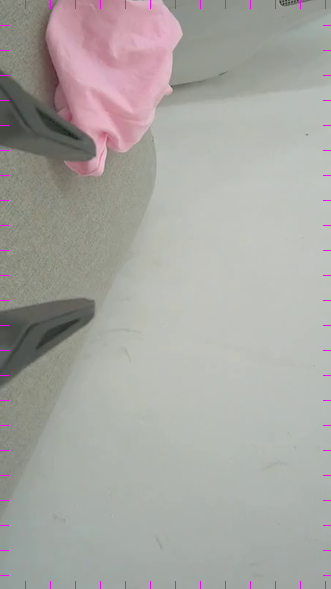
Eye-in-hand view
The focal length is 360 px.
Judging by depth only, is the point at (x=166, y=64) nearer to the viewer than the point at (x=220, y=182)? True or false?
true

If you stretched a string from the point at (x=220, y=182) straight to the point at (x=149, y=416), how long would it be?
19.0 inches

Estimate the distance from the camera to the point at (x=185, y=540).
17.2 inches

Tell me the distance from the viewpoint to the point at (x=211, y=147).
32.5 inches

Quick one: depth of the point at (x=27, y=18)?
10.5 inches

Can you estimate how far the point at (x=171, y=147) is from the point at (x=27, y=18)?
25.1 inches

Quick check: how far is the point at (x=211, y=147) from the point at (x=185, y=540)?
28.9 inches

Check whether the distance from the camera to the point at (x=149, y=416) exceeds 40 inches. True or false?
false

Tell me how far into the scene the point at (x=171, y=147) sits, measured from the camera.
34.4 inches

